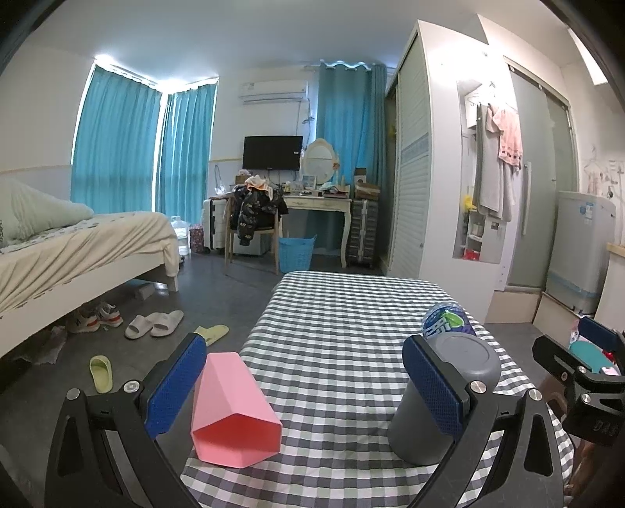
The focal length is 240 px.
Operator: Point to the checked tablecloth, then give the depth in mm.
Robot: (344, 332), 342 millimetres
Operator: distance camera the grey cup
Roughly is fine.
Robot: 126 millimetres.
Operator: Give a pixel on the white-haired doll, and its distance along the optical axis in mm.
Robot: I don't see any white-haired doll in this image.
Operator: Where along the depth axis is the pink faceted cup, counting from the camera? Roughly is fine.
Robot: 123 millimetres.
